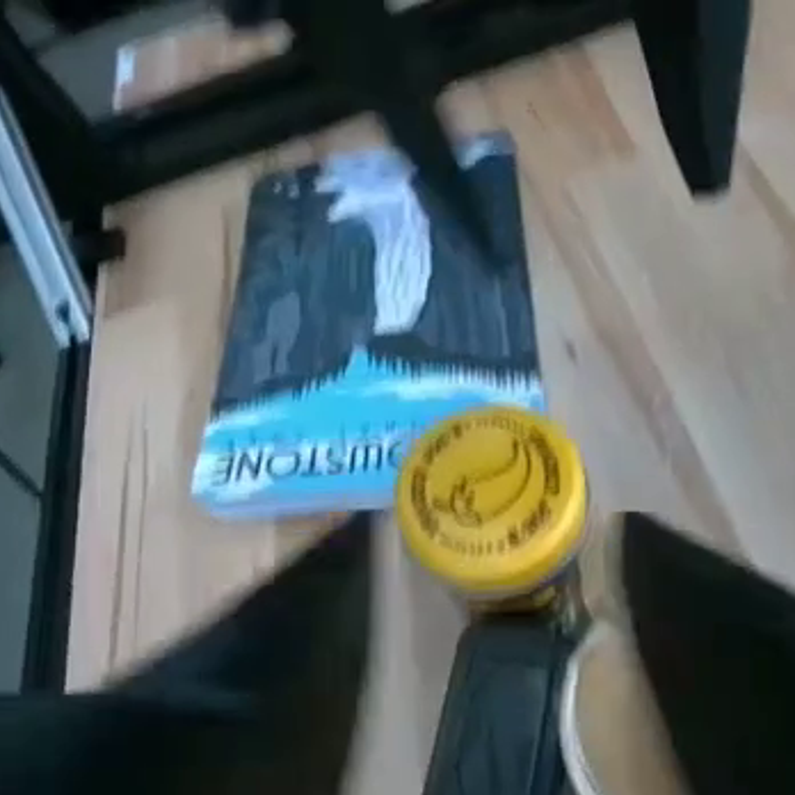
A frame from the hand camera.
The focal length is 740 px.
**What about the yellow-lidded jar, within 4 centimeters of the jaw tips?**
No

